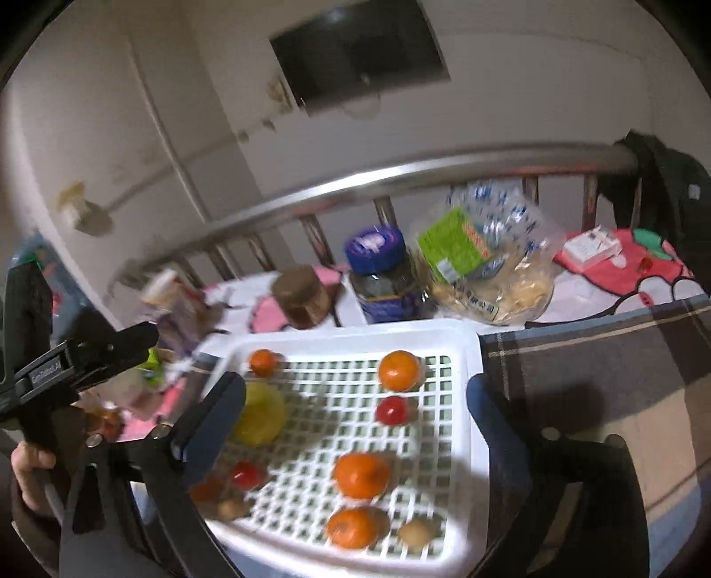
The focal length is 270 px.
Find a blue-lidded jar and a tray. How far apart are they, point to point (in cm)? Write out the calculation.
Blue-lidded jar: pixel (383, 279), depth ≈ 27.0 cm
Tray: pixel (327, 380), depth ≈ 29.3 cm
Difference across the image ≈ 12.4 cm
Depth difference = 29.3 - 27.0 = 2.3 cm
Total distance = √(difference across the image² + depth difference²) = √(12.4² + 2.3²) = 12.6 cm
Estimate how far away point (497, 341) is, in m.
0.268
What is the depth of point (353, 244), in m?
0.286
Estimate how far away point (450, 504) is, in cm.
15.7
